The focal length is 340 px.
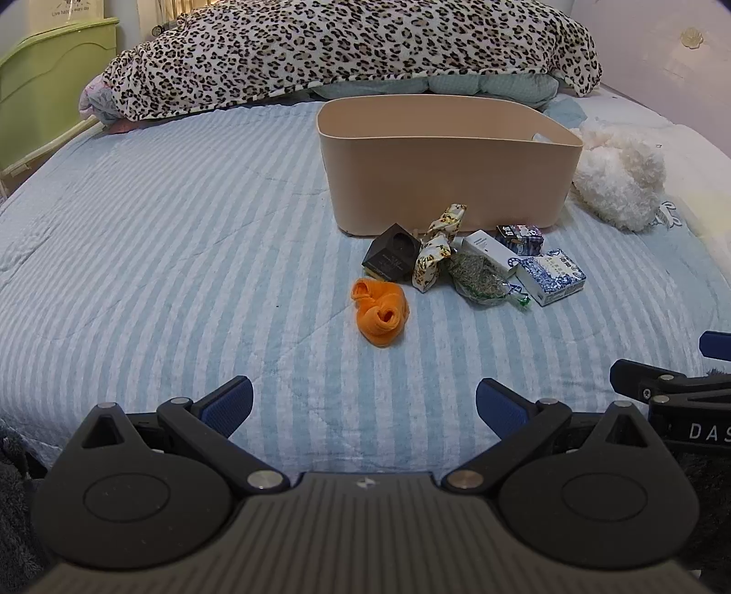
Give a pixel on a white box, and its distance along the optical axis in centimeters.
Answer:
(490, 248), 32.0 centimeters

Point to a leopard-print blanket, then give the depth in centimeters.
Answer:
(342, 46), 64.0 centimeters

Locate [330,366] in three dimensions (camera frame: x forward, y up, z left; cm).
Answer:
(25.3, -5.1, 2.7)

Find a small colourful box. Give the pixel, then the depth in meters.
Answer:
[521, 237], 0.323 meters

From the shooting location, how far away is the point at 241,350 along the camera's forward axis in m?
0.259

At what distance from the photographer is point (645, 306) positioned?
0.283m

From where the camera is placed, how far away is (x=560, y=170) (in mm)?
296

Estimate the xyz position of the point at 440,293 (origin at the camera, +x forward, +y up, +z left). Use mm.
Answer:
(300, 4, -65)

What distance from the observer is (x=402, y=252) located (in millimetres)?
293

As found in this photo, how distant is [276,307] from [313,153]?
335 millimetres

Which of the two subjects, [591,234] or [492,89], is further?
[492,89]

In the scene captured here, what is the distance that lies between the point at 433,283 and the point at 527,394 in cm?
12.8

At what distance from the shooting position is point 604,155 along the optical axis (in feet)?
1.215

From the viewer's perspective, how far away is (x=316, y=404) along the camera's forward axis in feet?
0.766

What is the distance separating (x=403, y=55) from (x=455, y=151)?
1.922ft

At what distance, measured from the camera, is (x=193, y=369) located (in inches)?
9.72

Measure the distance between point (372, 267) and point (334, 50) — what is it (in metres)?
0.656

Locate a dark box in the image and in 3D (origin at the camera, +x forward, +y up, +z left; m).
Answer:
(392,256), at (0.283, 0.034, -0.021)

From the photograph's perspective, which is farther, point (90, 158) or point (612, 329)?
point (90, 158)

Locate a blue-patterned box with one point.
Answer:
(552, 274)

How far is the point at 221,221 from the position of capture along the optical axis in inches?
15.01

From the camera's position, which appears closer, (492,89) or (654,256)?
(654,256)

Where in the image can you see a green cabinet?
[41,82]
